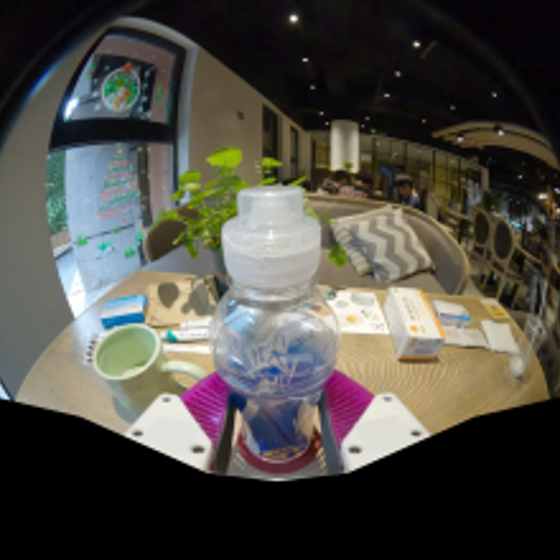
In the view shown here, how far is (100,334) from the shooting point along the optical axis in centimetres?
32.2

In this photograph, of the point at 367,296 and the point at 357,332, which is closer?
the point at 357,332

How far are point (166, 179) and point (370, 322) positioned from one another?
5.689 feet

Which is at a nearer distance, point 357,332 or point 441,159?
point 357,332

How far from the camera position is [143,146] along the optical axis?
1090 mm

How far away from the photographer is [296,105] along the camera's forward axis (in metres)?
3.827

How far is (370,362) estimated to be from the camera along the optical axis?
307 mm

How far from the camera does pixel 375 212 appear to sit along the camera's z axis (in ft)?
3.990

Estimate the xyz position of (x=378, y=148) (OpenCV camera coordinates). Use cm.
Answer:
(265.6, -353.9, 480.4)

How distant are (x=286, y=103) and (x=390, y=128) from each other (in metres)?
2.895

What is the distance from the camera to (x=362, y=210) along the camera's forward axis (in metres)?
1.306

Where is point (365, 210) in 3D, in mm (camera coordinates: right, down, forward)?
(546, -447, 1302)

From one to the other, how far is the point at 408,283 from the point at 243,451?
1.084 metres

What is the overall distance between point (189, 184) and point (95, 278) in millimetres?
1086

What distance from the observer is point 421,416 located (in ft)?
0.667

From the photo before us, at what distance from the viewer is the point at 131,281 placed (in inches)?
20.87

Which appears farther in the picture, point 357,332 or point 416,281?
point 416,281
